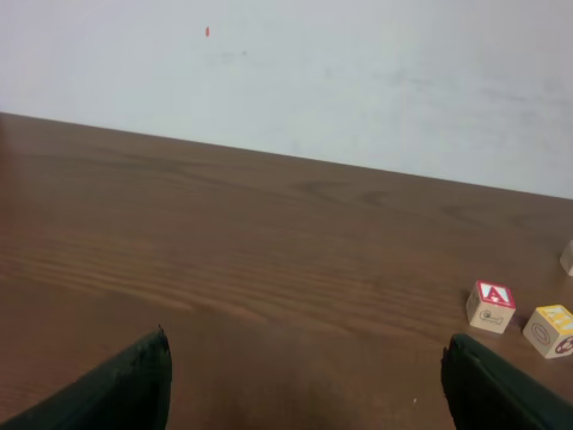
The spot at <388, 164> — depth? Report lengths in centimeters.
about 59.5 cm
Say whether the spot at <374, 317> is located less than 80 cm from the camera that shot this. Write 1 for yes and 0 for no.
1
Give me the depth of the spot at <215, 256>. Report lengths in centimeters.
about 38.5 cm
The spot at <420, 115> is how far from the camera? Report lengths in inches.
about 21.6 in
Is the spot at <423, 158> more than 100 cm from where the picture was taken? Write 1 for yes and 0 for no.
0
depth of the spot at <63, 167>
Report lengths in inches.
about 20.1 in
